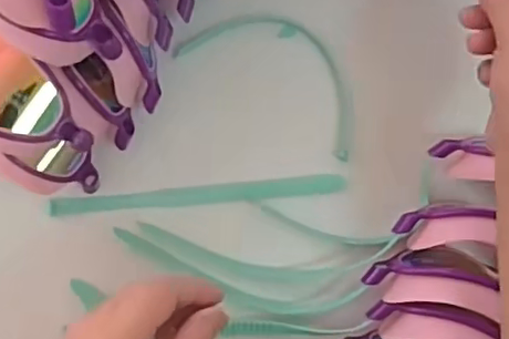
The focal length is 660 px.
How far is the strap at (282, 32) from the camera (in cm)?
49.3
